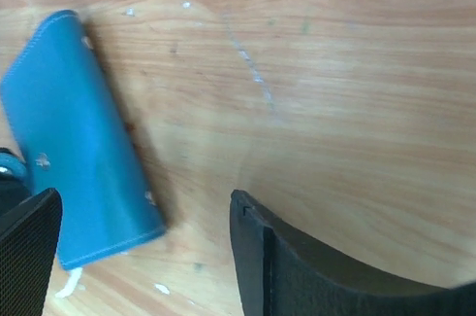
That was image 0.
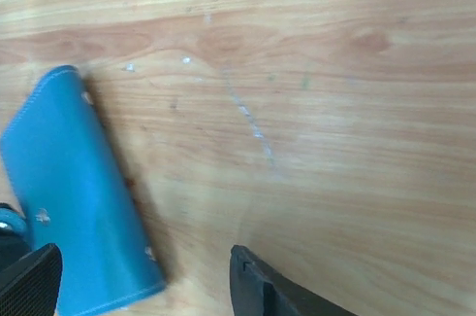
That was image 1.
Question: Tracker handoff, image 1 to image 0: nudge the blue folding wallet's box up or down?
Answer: up

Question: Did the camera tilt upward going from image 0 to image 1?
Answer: yes

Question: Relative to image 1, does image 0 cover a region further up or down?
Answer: down

